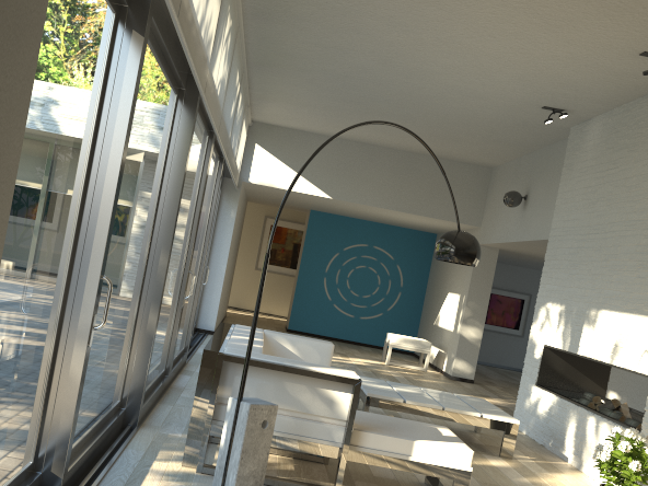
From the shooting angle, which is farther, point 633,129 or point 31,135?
point 633,129

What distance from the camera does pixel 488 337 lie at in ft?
60.3

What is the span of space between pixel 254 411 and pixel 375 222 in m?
12.7

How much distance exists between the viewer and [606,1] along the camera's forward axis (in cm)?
588

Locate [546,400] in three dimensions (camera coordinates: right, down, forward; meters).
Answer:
(2.03, 1.43, 8.85)

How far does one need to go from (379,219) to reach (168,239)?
10530 mm

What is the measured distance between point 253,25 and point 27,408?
16.5ft

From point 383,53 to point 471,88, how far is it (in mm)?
1121

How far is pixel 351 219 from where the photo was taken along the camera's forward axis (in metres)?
17.2

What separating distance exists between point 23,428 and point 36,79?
1.44 metres

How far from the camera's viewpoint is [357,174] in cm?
1373

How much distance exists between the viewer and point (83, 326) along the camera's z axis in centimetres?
405

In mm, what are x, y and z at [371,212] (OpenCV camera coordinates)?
(733, -461, 15077)

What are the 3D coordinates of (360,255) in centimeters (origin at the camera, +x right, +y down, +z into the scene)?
(64, 23, 1717)

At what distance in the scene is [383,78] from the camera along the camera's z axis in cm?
919

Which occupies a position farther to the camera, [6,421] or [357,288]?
[357,288]

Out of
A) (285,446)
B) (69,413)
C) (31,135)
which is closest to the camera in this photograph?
(31,135)

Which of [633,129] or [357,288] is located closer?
[633,129]

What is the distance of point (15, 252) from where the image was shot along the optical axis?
313cm

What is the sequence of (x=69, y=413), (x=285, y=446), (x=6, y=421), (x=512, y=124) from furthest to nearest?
(x=512, y=124), (x=285, y=446), (x=69, y=413), (x=6, y=421)

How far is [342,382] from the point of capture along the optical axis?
16.7 ft

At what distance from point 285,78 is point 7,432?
7087 mm

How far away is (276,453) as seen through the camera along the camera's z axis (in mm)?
5922
